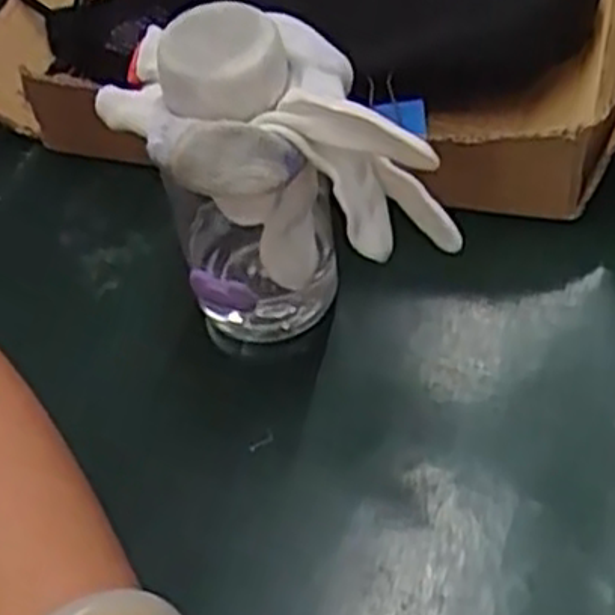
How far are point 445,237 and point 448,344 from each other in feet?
0.250

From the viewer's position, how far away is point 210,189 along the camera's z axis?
0.331m

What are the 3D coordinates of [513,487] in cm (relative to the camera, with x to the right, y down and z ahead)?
(8.0, 7.0, 38.5)

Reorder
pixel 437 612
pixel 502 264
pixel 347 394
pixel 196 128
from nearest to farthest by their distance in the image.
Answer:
pixel 196 128 → pixel 437 612 → pixel 347 394 → pixel 502 264

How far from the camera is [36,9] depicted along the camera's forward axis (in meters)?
0.537

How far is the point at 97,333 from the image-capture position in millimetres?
451

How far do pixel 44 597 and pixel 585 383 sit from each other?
228mm

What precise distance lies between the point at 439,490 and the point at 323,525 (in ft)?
0.155

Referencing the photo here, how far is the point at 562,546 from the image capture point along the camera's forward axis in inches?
14.51

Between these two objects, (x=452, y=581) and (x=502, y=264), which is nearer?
(x=452, y=581)

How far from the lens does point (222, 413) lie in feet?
1.383

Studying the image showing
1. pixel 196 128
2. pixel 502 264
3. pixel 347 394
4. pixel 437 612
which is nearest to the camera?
pixel 196 128

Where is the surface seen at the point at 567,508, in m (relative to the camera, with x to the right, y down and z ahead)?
(0.099, 0.077, 0.378)

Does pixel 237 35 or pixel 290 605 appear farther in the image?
pixel 290 605

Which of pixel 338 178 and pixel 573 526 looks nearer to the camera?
pixel 338 178

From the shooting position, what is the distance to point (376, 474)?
1.302 feet

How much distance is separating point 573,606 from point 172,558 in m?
0.149

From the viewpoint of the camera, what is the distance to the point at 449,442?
40.1cm

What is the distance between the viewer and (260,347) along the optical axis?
436 mm

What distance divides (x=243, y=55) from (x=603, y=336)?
0.203 metres

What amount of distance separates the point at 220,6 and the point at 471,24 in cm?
17.9

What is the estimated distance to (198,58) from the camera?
0.328 meters

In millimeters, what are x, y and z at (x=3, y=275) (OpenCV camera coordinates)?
(-145, -16, 472)
